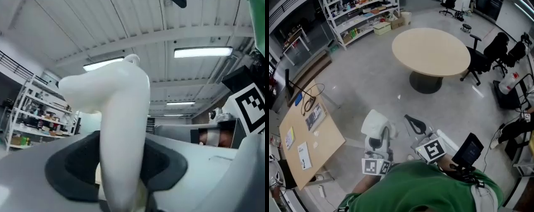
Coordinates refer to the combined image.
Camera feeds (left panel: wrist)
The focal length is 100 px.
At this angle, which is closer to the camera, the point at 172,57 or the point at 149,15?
the point at 149,15

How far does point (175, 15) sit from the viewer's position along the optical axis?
3.647 feet

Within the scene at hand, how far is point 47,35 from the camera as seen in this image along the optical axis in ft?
4.255

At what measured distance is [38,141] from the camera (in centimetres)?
197.5

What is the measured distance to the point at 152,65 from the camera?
2.432m

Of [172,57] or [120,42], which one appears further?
[172,57]

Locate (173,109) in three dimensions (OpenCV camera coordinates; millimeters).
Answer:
(2573, 252, 6020)

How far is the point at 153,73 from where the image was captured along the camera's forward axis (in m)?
2.774

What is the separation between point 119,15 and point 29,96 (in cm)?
270.9

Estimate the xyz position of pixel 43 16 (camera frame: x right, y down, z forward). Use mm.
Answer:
(-1712, -1716, 810)

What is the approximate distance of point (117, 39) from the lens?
1.635 meters

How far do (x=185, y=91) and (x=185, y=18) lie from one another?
10.247 ft

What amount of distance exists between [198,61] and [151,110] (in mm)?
4357

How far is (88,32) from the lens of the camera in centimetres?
139.7

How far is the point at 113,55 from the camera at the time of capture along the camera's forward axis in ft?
6.967

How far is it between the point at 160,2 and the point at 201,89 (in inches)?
139.02

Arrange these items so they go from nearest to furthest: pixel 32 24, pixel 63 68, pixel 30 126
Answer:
pixel 32 24 < pixel 63 68 < pixel 30 126
